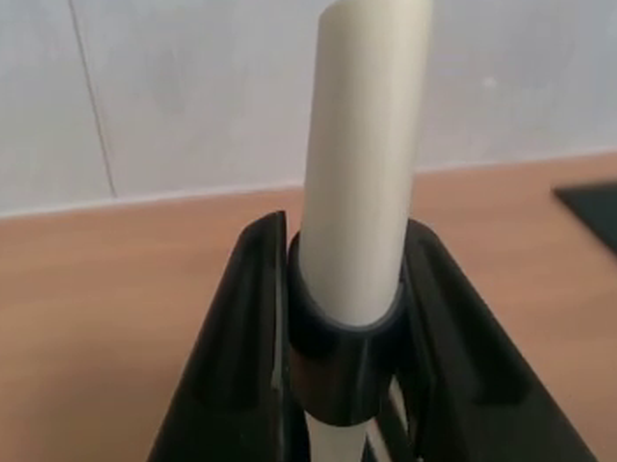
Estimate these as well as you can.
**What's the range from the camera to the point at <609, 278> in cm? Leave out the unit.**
47.5

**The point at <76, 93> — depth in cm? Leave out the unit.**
54.4

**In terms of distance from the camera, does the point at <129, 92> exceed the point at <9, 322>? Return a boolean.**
true

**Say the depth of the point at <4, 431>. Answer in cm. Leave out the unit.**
40.0

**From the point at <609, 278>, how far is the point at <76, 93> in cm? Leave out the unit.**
50.0

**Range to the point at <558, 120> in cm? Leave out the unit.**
65.0

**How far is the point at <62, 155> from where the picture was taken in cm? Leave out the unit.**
58.4

